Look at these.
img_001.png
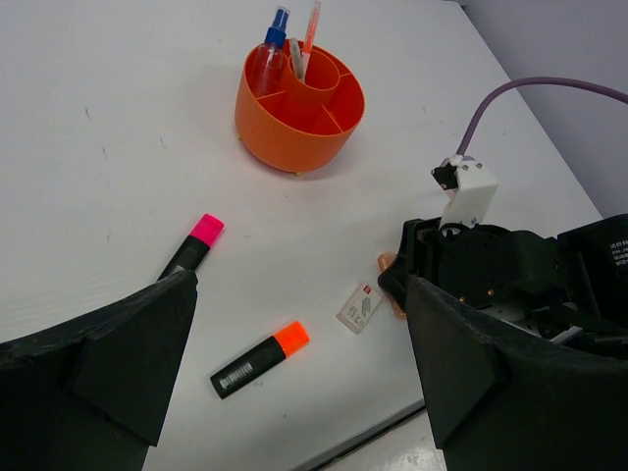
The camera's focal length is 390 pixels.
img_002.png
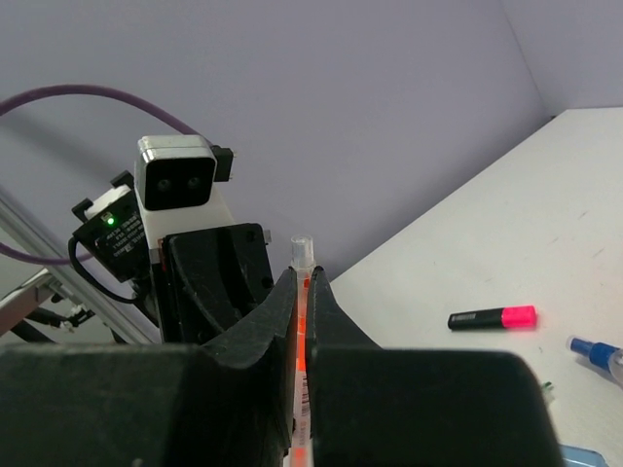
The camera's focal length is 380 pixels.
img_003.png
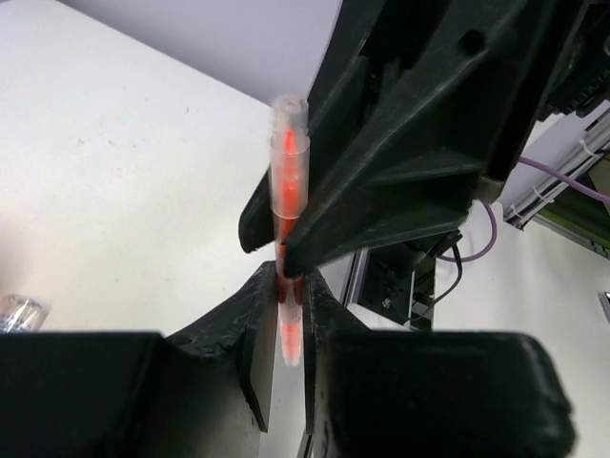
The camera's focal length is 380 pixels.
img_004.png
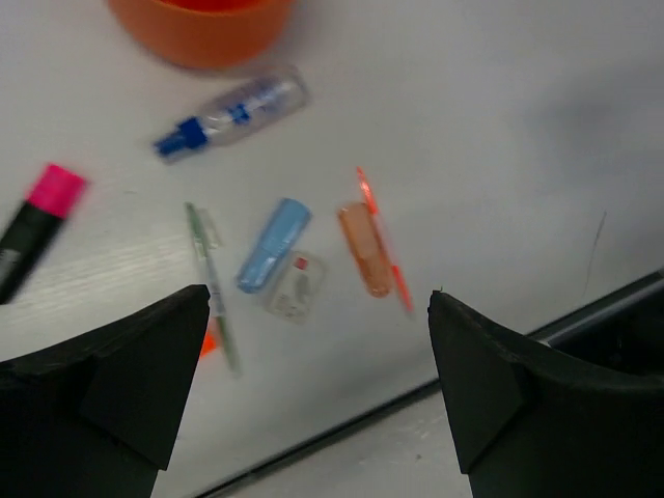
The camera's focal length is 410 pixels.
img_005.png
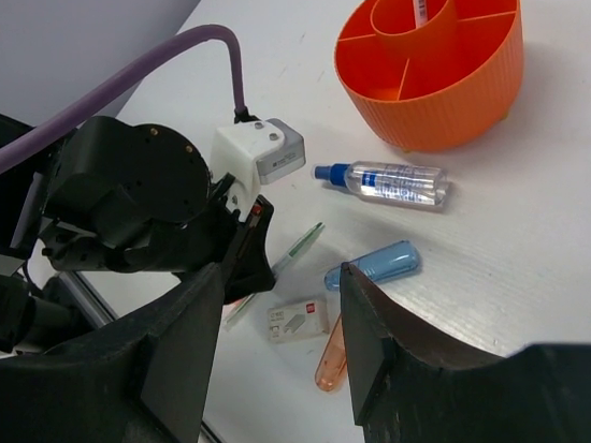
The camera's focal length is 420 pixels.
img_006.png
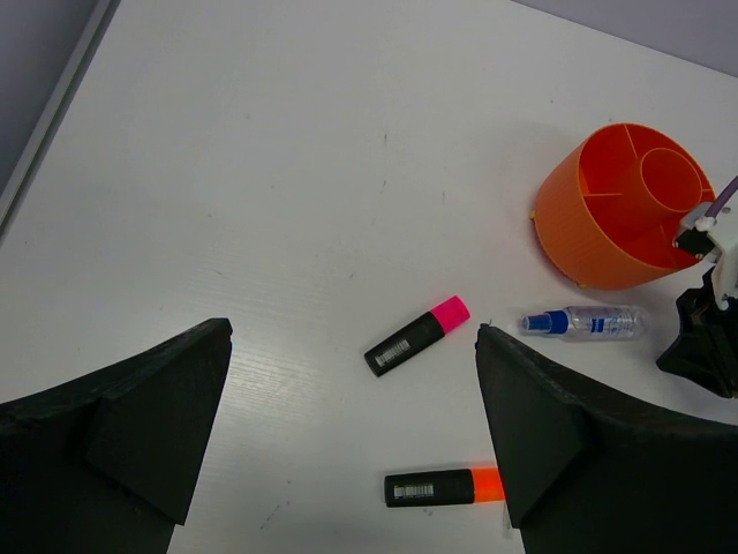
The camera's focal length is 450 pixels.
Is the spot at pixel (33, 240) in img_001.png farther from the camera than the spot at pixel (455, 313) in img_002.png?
Nope.
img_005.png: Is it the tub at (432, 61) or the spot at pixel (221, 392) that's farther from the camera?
spot at pixel (221, 392)
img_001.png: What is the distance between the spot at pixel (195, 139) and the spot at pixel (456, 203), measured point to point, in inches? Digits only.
12.4
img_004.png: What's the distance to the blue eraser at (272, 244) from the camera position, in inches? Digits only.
12.9
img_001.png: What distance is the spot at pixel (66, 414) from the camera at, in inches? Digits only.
2.9
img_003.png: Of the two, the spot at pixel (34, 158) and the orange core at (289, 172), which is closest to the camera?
orange core at (289, 172)
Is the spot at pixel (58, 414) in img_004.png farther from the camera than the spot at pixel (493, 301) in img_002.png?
Nope.
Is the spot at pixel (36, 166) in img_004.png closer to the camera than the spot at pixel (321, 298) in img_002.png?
Nope.
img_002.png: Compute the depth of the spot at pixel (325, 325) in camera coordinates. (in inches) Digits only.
3.6
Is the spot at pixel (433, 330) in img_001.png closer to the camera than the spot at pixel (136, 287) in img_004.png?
Yep.
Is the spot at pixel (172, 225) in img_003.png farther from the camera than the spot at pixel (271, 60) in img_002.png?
Nope.
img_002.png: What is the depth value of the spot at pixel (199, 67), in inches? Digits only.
27.0
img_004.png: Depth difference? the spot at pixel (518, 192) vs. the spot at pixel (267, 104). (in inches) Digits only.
2.8
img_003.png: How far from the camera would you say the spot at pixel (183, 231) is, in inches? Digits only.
18.3
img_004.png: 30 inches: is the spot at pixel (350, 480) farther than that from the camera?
Nope.
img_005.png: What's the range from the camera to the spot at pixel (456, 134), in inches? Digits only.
13.7
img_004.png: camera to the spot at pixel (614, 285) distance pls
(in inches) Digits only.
17.1
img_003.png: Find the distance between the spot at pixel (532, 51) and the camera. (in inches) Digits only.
4.4
